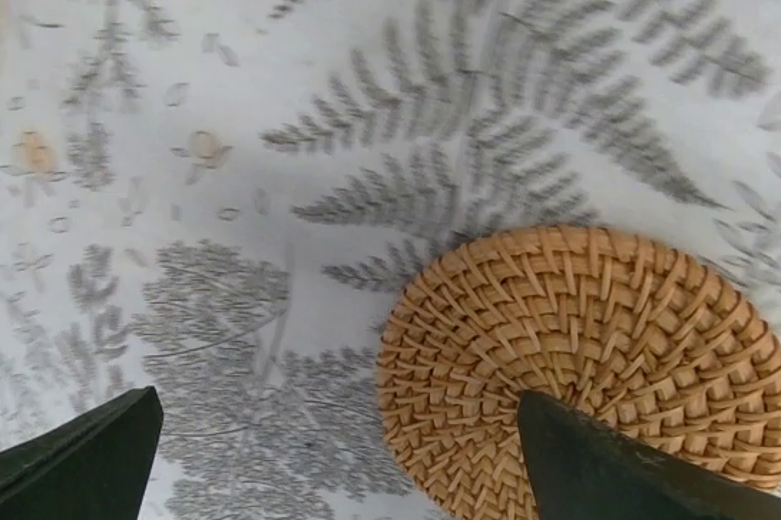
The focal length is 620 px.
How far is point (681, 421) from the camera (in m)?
0.135
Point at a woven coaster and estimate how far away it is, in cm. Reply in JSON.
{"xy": [591, 360], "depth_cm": 14.0}
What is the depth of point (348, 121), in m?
0.144
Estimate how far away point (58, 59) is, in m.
0.171
